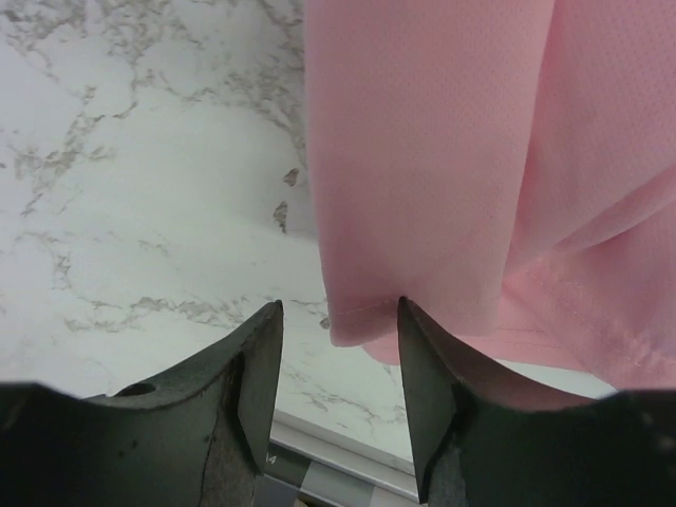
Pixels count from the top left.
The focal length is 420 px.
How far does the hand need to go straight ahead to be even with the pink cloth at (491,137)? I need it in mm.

18

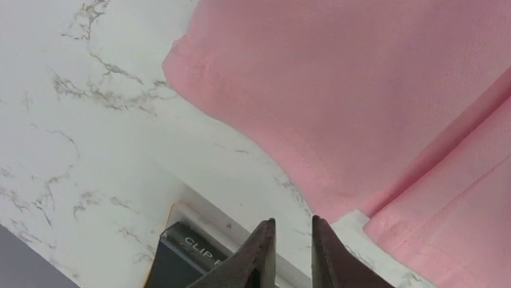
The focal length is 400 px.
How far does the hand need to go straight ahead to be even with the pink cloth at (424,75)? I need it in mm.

58

